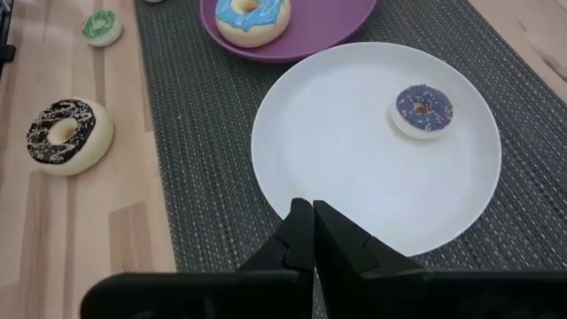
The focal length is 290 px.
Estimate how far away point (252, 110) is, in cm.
29.2
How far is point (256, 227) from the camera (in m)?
0.245
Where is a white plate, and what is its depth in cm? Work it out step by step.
Position in the image: (354, 186)
Edge pixels: (260, 107), (498, 178)
Apparent span = sqrt((498 - 260)^2 + (178 - 107)^2) = 248 px
Physical span ≈ 19.6 cm
Depth = focal length * physical span / apparent span = 290 * 19.6 / 248 = 22.9 cm
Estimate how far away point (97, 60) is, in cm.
35.7
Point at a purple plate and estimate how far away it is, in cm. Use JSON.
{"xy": [328, 22], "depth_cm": 31.3}
